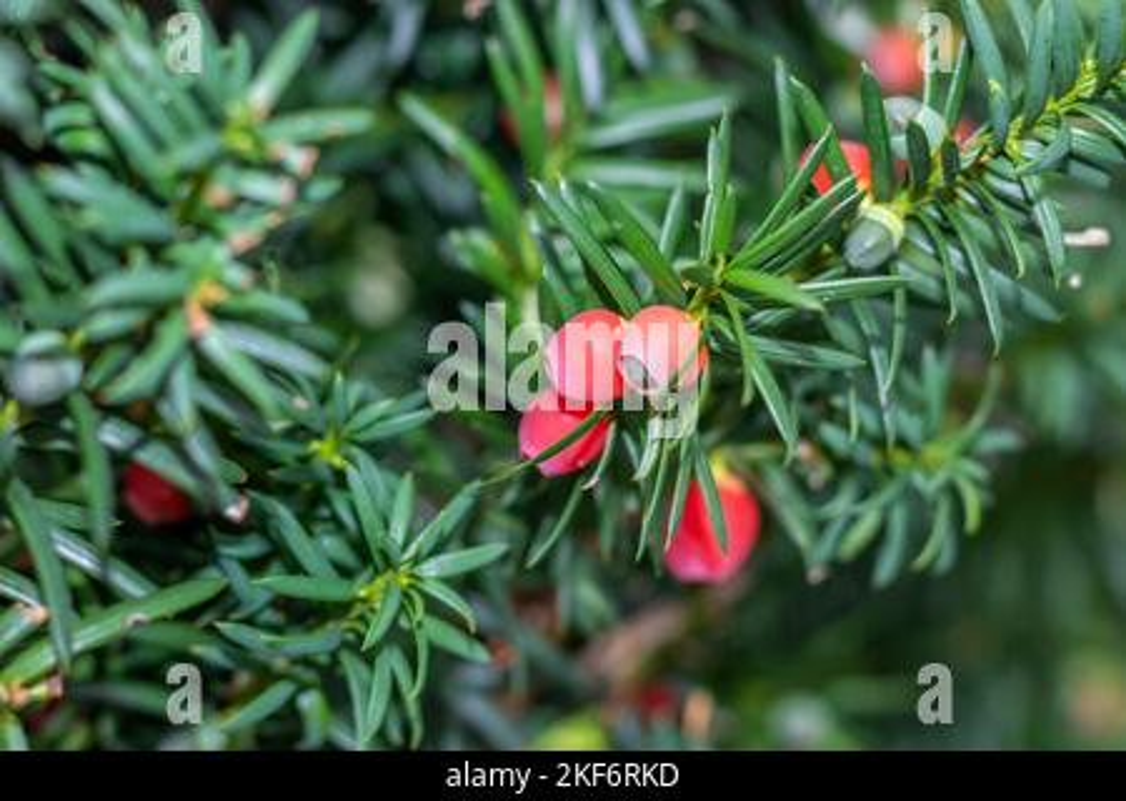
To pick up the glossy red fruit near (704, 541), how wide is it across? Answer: 0.9 cm
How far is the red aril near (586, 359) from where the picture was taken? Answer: 20.8 cm
